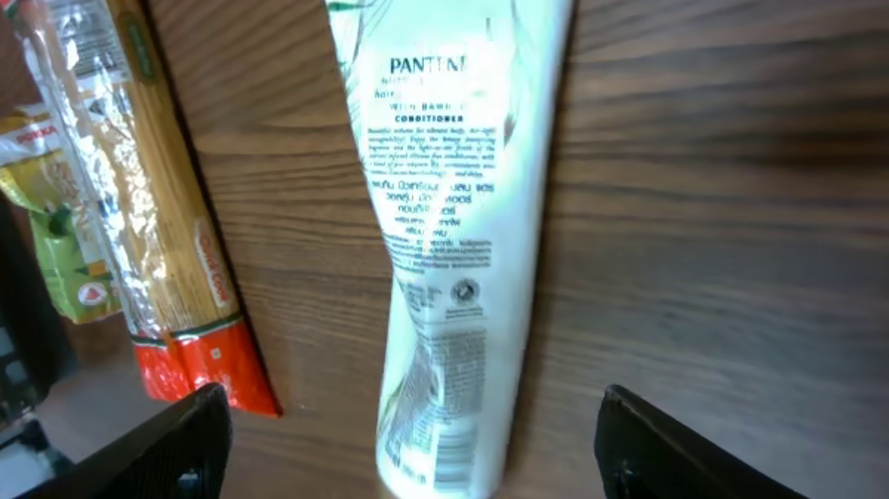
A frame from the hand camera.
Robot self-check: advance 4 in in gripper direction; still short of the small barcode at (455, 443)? No.
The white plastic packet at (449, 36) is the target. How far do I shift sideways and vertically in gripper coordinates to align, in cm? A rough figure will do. Right: 1 cm, then up: 7 cm.
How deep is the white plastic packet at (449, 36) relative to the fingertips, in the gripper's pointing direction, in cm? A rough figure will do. About 7 cm.
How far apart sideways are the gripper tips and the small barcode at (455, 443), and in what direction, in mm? Right: 15 mm.
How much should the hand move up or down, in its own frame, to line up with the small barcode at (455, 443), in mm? Down: 55 mm.
